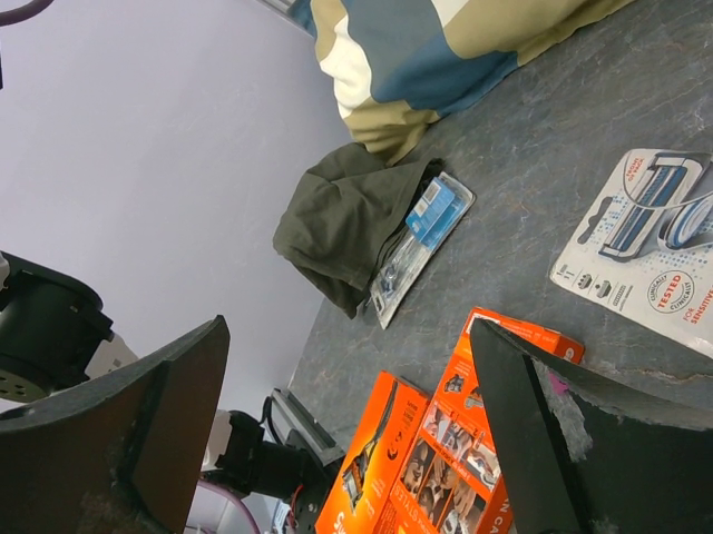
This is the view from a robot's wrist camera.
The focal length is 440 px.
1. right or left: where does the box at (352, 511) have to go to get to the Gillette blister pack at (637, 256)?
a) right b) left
a
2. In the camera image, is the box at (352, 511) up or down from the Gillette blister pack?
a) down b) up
a
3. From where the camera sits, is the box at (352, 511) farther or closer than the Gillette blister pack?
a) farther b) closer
a
